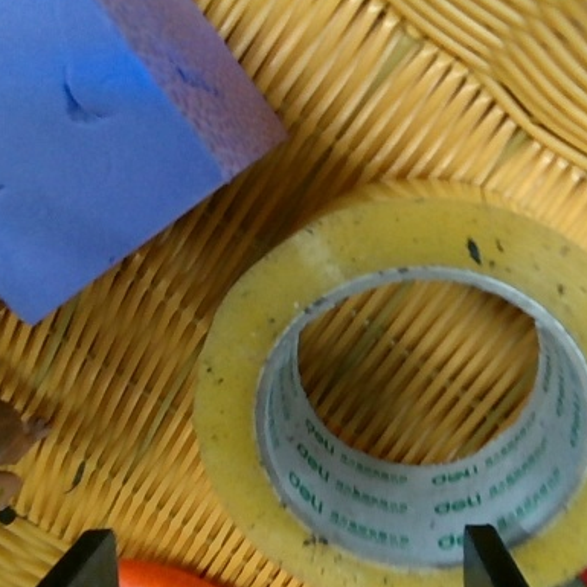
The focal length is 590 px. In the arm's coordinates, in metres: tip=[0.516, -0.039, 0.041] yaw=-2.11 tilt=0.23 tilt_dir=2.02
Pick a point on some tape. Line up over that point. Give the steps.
Tape: at (366, 528)
Where the gripper would land: (292, 535)
Gap right in the image ≈ 0.020 m
Gap up in the image ≈ 0.000 m
Image right, in the arm's axes = (cos(yaw), sin(yaw)) = (cos(-2.11), sin(-2.11)) = (-0.513, -0.858)
Image up, in the arm's axes = (-sin(yaw), cos(yaw)) = (0.858, -0.513)
Move = gap right × image right + gap up × image up = 0.020 × (-0.513, -0.858) + 0.000 × (0.858, -0.513) = (-0.010, -0.017) m
Target = tip + move = (0.516, -0.039) + (-0.010, -0.017) = (0.506, -0.056) m
Distance to move = √((-0.010)² + (-0.017)²) = 0.01972 m
Lined up before the move (within 0.02 m)? 0.01972 < 0.02, so yes
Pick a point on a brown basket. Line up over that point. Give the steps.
Brown basket: at (580, 86)
Where the gripper would land: (292, 535)
Gap right in the image ≈ 0.068 m
Gap up in the image ≈ 0.116 m
Image right, in the arm's axes = (cos(yaw), sin(yaw)) = (cos(-2.11), sin(-2.11)) = (-0.513, -0.858)
Image up, in the arm's axes = (-sin(yaw), cos(yaw)) = (0.858, -0.513)
Move = gap right × image right + gap up × image up = 0.068 × (-0.513, -0.858) + 0.116 × (0.858, -0.513) = (0.065, -0.118) m
Target = tip + move = (0.516, -0.039) + (0.065, -0.118) = (0.581, -0.157) m
Distance to move = √(0.065² + (-0.118)²) = 0.135 m
Lined up before the move (within 0.02 m)? 0.135 ≥ 0.02, so no
